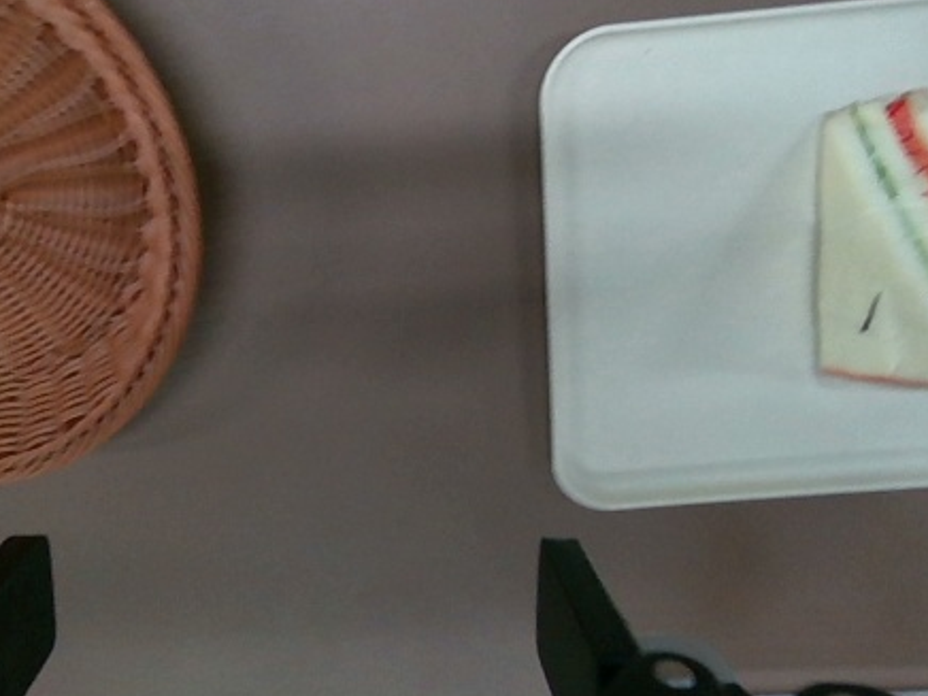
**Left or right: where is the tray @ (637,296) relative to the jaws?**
Right

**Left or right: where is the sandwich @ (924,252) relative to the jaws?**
Right

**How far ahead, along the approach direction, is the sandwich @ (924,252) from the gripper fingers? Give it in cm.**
Approximately 22.7 cm

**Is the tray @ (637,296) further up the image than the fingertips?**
Yes

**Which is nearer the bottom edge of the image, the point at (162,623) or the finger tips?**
The point at (162,623)

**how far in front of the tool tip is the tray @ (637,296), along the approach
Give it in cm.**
Approximately 27.8 cm

